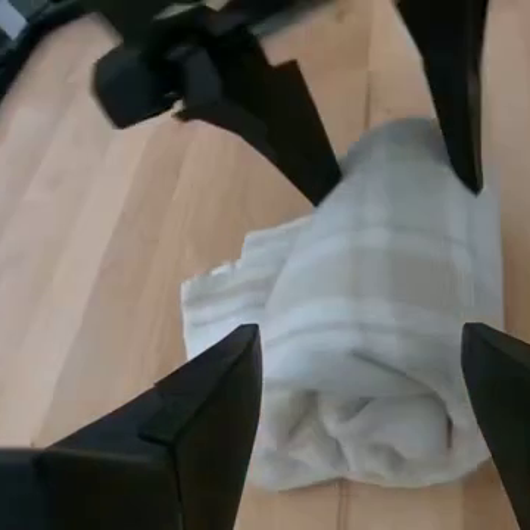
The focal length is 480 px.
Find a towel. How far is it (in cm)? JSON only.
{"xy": [359, 281], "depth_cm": 15.5}
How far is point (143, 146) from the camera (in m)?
0.40
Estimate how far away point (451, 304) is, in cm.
15.0
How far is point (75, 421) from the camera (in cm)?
26.7
